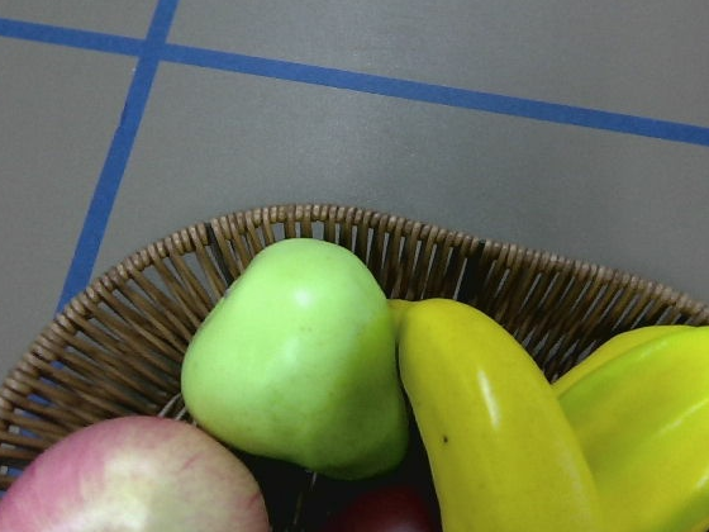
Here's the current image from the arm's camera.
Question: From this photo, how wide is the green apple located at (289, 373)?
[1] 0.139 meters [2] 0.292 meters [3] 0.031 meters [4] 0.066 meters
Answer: [4] 0.066 meters

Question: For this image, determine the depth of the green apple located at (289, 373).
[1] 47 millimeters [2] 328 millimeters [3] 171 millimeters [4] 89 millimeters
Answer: [3] 171 millimeters

